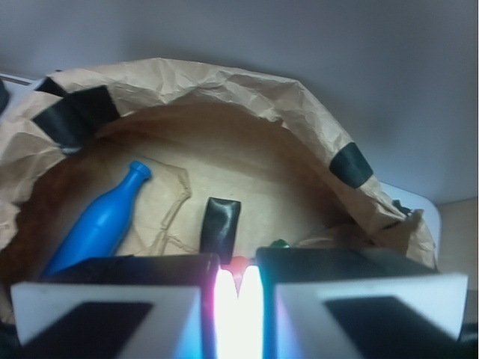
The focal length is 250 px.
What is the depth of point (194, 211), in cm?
20.2
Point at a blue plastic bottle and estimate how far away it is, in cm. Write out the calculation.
Pixel: (97, 233)
Edges: (83, 213), (121, 239)
Size in the image = sqrt((121 - 83)^2 + (239 - 213)^2) = 46 px
Actual size ≈ 3.3 cm
Distance from the camera = focal length * actual size / size in the image = 250 * 3.3 / 46 = 17.9 cm
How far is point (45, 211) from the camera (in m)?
0.187
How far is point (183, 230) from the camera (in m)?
0.198
